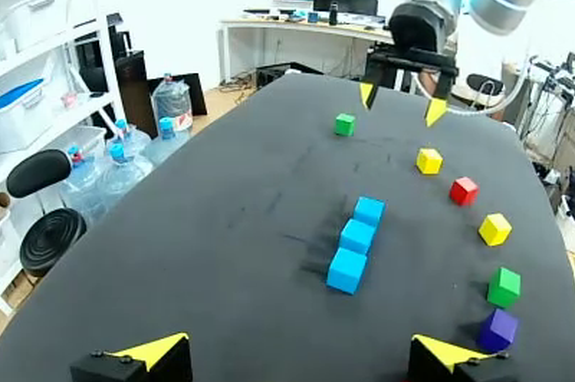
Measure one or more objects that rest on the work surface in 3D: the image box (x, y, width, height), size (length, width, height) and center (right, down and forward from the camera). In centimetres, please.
- blue cube: [326, 248, 41, 46], [3.2, 3.1, 3.0], [5.8, 8.2, 28.8] cm

